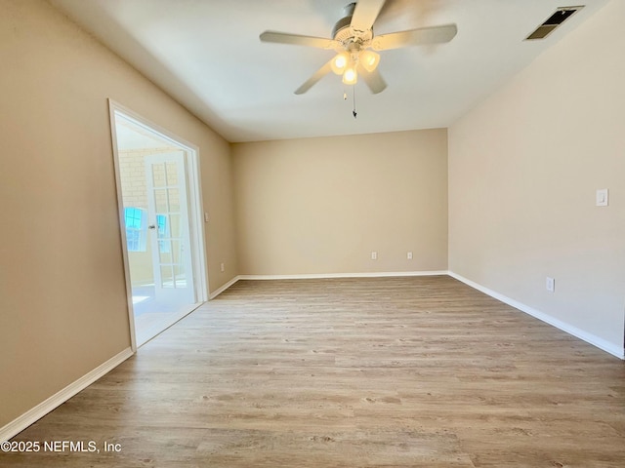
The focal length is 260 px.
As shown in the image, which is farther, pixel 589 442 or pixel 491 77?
pixel 491 77

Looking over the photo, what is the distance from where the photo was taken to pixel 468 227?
374cm

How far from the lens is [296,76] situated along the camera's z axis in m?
2.46

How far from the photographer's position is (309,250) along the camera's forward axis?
4.59 meters

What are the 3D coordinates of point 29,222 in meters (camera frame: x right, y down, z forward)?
(-1.54, -0.06, 1.41)

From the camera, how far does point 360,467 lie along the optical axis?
1086 millimetres

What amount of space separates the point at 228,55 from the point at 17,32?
1.21m

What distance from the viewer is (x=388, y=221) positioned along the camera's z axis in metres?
4.45

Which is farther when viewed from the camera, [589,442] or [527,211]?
[527,211]

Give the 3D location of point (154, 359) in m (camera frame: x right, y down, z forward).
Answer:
(-1.24, 0.99, 2.03)

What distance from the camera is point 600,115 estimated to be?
187cm

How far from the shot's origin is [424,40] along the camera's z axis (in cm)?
163

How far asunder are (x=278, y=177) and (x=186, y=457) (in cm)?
392

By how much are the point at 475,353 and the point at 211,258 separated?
322 centimetres

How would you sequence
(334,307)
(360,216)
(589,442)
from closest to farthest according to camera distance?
(589,442) → (334,307) → (360,216)

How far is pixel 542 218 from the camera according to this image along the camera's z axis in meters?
2.42

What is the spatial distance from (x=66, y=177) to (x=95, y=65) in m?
0.89

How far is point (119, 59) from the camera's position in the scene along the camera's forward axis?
81.7 inches

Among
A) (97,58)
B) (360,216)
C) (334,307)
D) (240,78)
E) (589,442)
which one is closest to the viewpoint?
(589,442)

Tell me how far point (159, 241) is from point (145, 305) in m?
0.86

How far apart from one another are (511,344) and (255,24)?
10.0 feet

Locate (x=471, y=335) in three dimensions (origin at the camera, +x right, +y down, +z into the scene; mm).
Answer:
(1364, 877, 2221)

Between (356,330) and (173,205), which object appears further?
(173,205)
